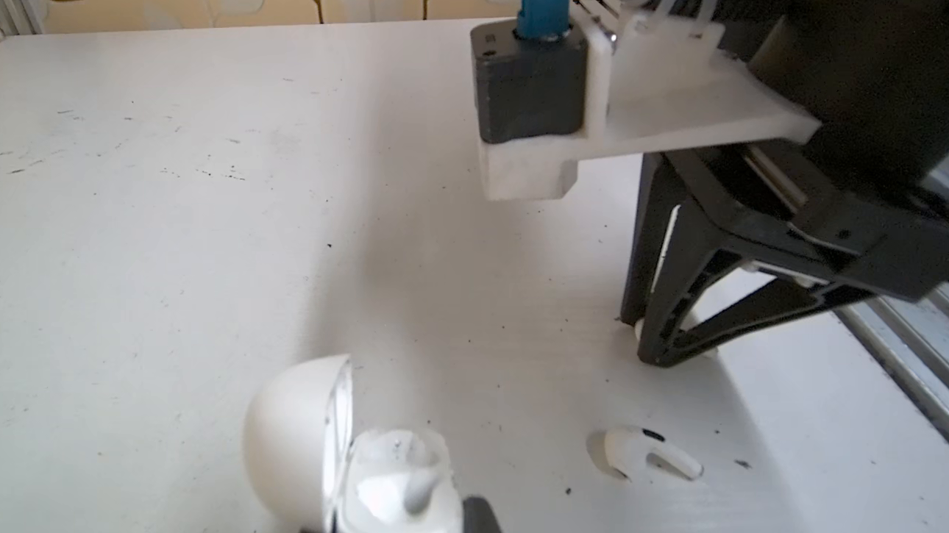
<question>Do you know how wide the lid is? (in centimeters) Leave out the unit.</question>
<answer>1.8</answer>
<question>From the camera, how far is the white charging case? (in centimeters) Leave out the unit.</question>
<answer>7.8</answer>
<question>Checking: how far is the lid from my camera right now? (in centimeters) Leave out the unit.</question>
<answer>8.1</answer>
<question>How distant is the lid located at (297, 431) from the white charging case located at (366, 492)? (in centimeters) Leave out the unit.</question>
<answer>1.4</answer>
